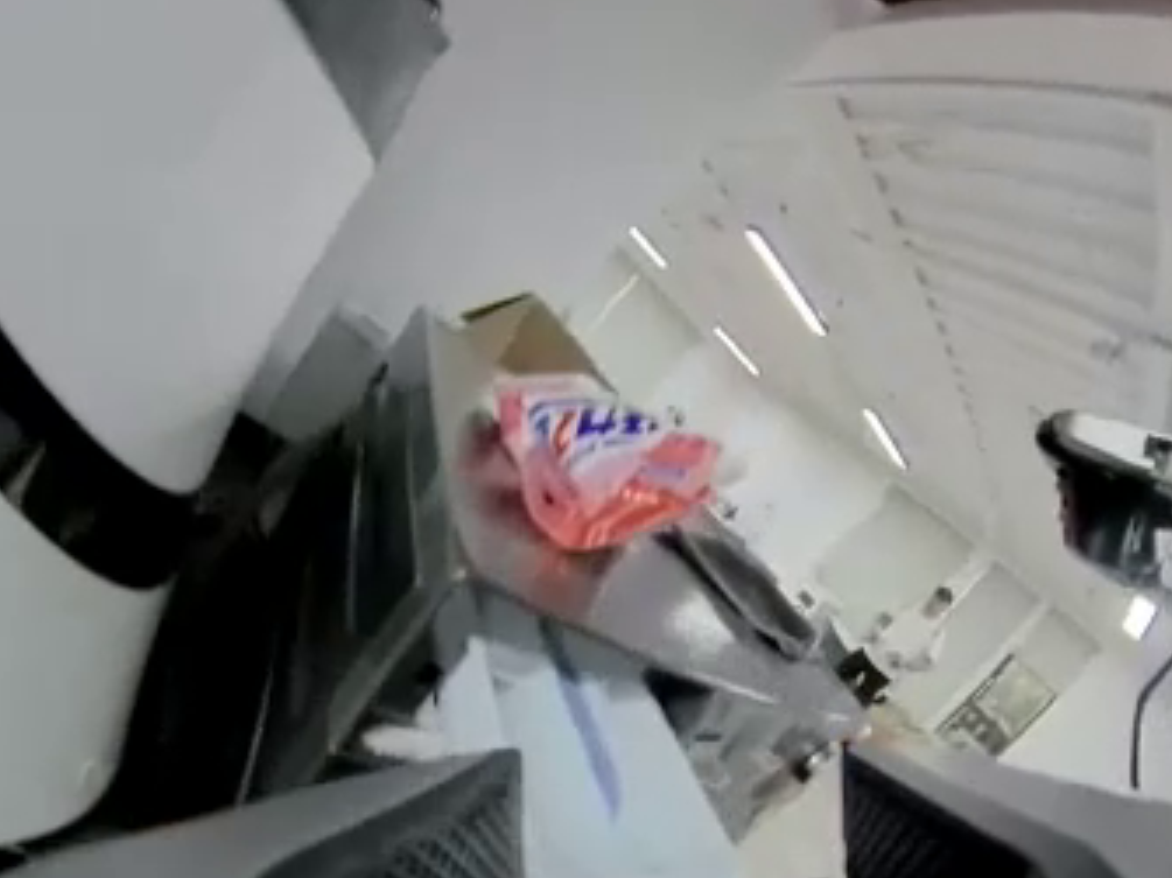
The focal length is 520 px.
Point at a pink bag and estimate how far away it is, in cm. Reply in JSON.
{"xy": [610, 470], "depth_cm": 38.6}
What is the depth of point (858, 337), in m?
4.151
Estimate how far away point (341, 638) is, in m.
0.279
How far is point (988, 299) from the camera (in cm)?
248.3
